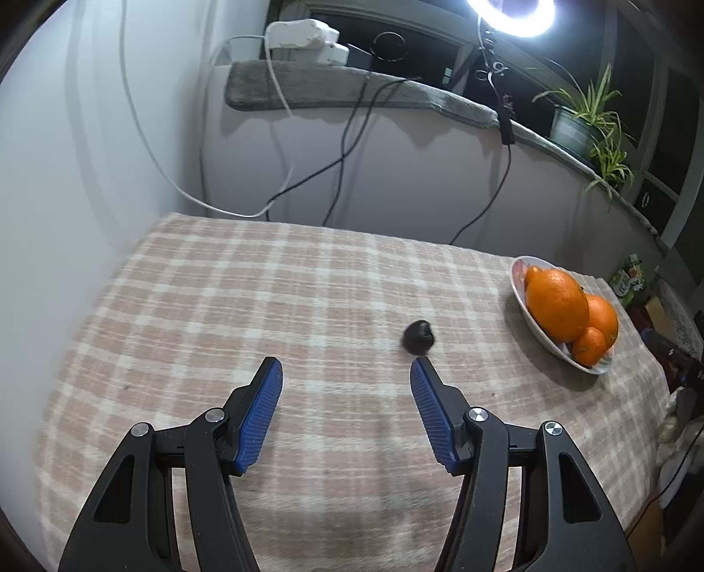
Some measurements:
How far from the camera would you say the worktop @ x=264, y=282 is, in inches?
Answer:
9.0 in.
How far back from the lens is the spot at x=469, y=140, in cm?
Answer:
37.4 cm.
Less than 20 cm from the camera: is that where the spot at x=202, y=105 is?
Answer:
No.
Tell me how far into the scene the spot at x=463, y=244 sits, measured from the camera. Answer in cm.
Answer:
52.8 cm.
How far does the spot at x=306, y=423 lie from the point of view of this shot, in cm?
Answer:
14.9 cm.
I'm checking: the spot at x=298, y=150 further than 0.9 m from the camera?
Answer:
No.
